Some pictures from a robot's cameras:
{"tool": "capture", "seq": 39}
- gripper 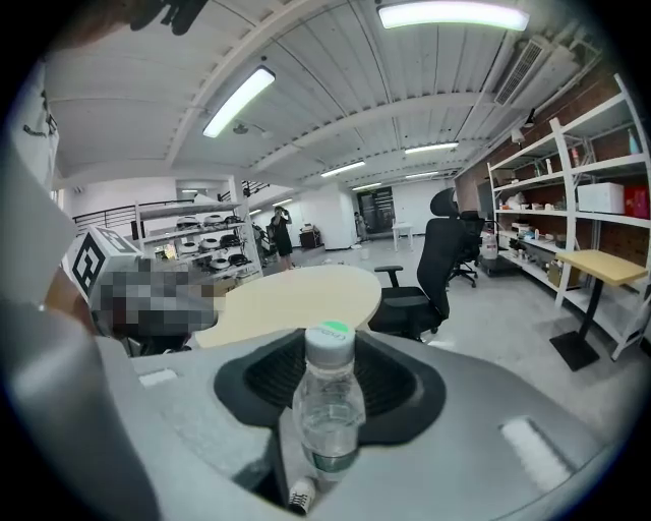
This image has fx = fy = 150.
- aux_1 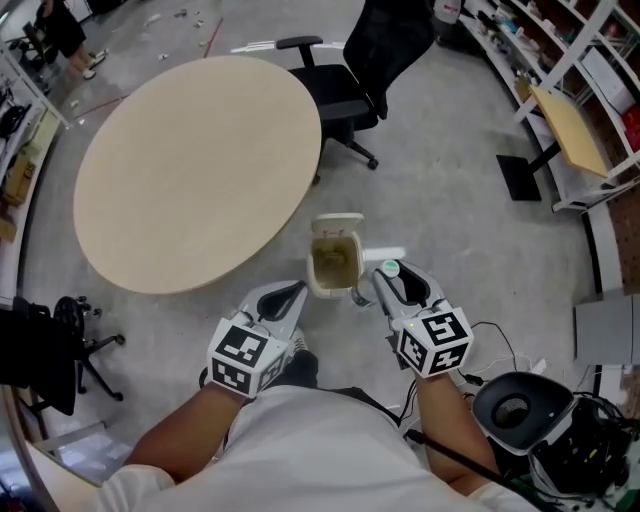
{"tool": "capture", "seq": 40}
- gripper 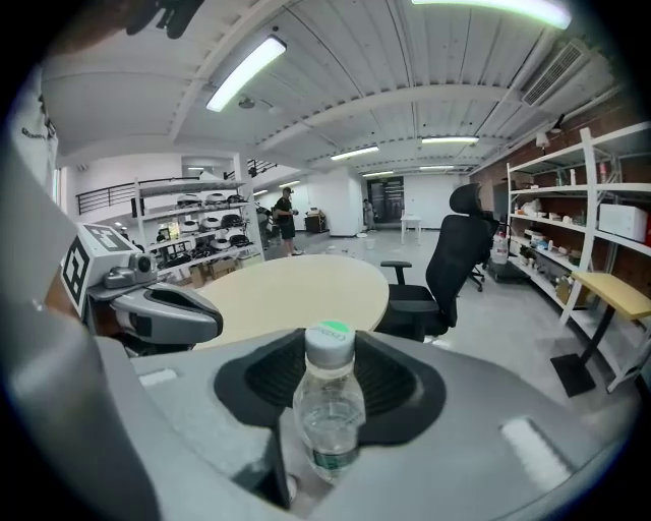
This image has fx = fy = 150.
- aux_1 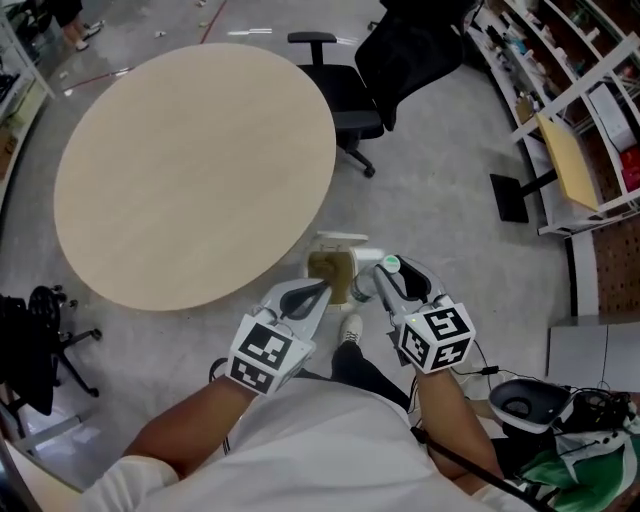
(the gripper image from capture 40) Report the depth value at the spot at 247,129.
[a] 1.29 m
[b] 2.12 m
[b]
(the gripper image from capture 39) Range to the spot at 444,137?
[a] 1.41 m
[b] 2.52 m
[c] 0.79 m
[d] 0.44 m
[b]
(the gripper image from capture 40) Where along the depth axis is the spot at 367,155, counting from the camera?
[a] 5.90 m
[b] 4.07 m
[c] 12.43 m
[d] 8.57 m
[b]
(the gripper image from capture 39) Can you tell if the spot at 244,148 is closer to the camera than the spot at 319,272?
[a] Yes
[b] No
[b]
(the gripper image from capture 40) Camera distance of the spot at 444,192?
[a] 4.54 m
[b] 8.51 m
[a]
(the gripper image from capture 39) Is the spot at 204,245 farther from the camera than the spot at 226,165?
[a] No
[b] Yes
[a]
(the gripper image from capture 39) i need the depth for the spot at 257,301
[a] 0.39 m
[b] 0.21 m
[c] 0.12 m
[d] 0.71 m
[d]
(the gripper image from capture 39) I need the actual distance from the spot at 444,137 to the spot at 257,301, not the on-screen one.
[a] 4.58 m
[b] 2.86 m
[a]
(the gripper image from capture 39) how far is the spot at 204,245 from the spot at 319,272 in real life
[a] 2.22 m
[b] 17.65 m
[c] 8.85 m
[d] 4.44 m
[a]
